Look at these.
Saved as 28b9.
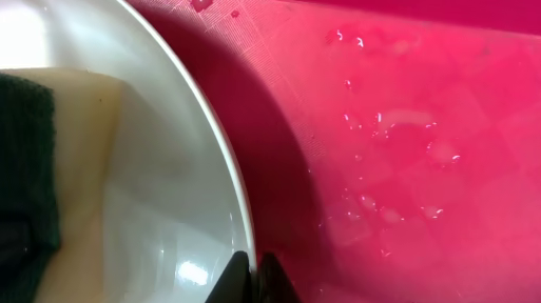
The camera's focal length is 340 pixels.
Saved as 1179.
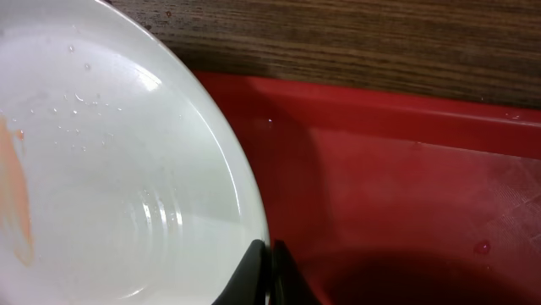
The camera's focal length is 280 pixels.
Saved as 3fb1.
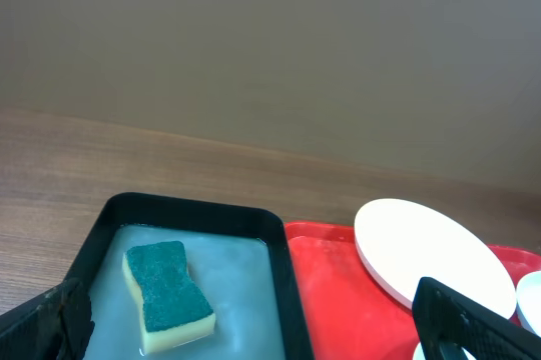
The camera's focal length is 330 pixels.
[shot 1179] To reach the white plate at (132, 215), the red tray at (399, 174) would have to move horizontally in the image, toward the left.
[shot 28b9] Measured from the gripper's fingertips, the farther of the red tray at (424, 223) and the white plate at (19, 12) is the white plate.
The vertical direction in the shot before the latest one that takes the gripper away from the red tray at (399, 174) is down.
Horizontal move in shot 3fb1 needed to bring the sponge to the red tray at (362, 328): right.
